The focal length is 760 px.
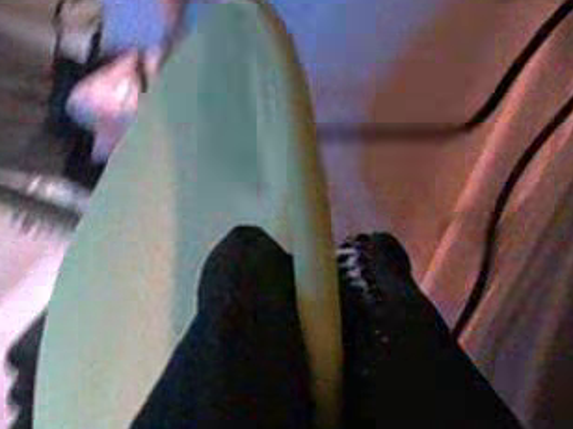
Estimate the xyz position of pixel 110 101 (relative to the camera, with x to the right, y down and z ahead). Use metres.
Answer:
(-0.111, -0.071, 0.463)

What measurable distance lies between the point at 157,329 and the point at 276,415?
121 millimetres

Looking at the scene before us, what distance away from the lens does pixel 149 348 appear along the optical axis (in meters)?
0.182

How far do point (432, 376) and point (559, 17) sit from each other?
0.355m

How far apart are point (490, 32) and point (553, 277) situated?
13.8 centimetres

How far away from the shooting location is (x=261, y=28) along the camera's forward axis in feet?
0.352

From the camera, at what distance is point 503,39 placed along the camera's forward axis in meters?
0.410

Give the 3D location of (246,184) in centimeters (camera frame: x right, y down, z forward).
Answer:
(-0.8, -0.6, 14.5)

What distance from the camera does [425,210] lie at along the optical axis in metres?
0.482

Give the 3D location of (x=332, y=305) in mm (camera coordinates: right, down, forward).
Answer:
(5, 9, 76)

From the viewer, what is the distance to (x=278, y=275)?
3.11 inches

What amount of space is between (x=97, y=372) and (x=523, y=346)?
24.4 centimetres

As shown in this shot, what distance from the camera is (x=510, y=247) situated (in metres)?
0.444

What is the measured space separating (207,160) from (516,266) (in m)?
0.304

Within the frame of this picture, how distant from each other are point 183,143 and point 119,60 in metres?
0.315

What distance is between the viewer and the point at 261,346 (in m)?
0.068

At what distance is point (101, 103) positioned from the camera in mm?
466

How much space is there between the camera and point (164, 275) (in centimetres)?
17.8
